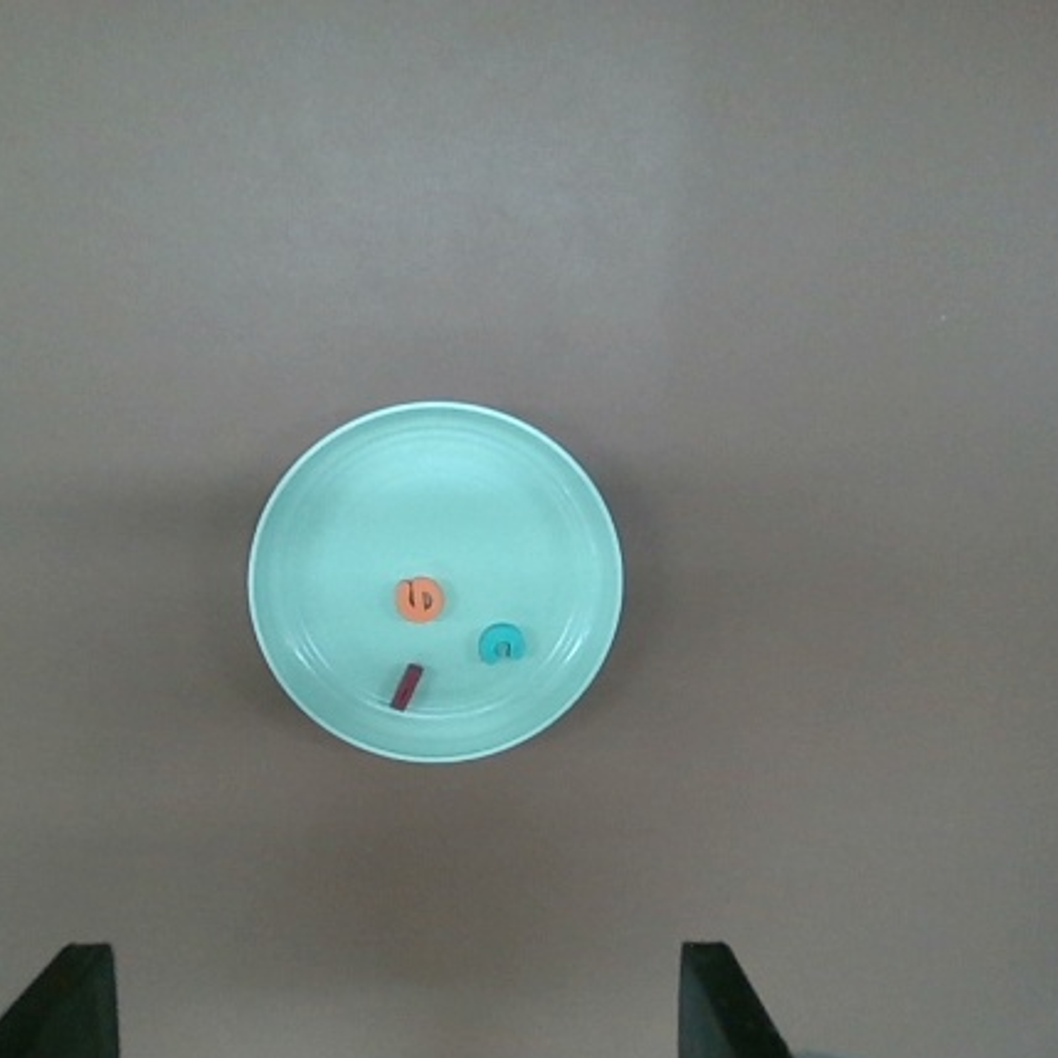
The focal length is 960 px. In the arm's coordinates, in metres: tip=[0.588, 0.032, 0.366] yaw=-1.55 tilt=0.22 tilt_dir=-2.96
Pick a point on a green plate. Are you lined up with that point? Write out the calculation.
Green plate: pixel (457, 494)
Spot straight below the gripper: (416, 511)
Offset right in the picture ≈ 0.022 m
Offset up in the picture ≈ 0.009 m
Picture right, in the arm's axes = (cos(yaw), sin(yaw)) = (cos(-1.55), sin(-1.55)) = (0.021, -1.000)
Picture up, in the arm's axes = (-sin(yaw), cos(yaw)) = (1.000, 0.021)
Move = offset right * picture right + offset up * picture up = 0.022 * (0.021, -1.000) + 0.009 * (1.000, 0.021) = (0.009, -0.022) m
Target = tip + move = (0.588, 0.032) + (0.009, -0.022) = (0.597, 0.010) m
Distance to move = sqrt(0.009^2 + (-0.022)^2) = 0.024 m
Lined up (within 0.02 m)? 0.024 >= 0.02, so no
